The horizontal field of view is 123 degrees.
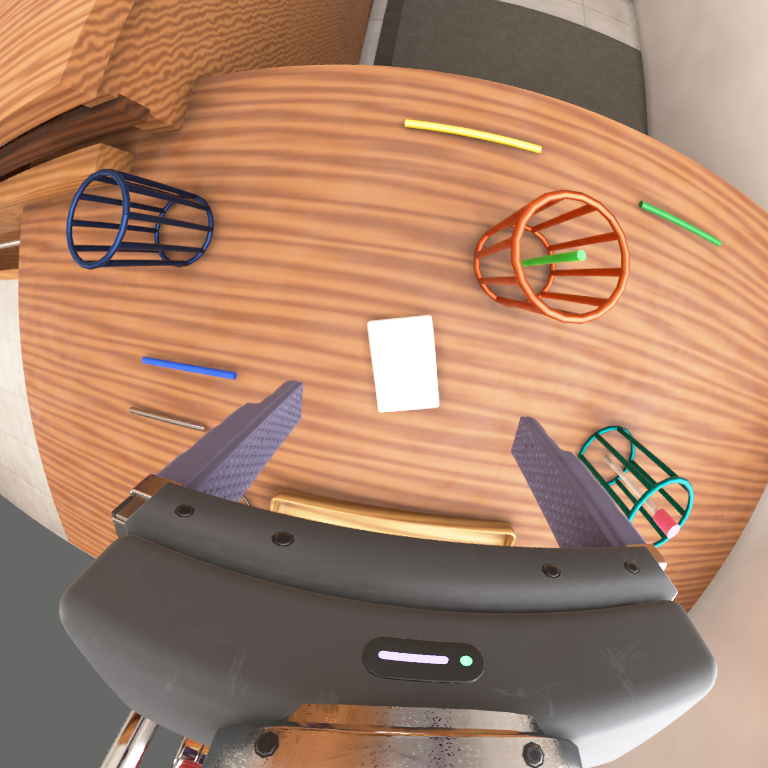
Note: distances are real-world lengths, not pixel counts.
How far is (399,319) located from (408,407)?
8.5 centimetres

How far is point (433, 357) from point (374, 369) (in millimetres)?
57

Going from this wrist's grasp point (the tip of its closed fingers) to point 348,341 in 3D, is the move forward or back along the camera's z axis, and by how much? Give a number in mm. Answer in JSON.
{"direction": "forward", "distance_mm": 132}

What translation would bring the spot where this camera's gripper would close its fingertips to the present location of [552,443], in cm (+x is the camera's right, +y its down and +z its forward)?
(6.9, 1.0, -4.3)

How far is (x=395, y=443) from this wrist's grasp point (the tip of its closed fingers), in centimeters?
16.3

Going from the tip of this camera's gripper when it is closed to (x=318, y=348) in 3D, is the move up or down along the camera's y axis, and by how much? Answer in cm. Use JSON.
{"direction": "up", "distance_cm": 5.5}

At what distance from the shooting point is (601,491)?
121 mm

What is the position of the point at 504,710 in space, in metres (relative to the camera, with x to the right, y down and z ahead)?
(0.017, 0.047, 0.034)

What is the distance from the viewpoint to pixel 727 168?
1.609 ft

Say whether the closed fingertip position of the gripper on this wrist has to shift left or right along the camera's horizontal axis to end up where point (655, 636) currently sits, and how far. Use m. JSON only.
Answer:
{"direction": "right", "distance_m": 0.038}

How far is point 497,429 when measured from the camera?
352mm

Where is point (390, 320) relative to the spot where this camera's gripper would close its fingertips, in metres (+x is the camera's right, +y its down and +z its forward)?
(-0.009, -0.078, 0.117)

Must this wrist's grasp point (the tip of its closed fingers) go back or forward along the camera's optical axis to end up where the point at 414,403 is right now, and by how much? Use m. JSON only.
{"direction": "forward", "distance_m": 0.137}

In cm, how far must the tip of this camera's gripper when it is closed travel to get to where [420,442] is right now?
16.1

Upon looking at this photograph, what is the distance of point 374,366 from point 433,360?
0.056 m

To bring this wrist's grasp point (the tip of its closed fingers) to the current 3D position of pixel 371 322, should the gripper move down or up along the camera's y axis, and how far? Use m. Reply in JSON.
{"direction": "up", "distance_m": 0.077}

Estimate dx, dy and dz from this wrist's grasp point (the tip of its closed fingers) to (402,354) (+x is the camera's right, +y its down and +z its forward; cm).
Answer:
(0.2, -4.8, 12.5)

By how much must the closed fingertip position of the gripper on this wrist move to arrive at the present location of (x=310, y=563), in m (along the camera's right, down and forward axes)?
(-0.030, 0.015, -0.144)

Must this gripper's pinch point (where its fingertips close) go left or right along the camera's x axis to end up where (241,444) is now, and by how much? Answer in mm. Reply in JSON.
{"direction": "left", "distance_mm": 69}

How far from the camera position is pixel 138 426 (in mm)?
389
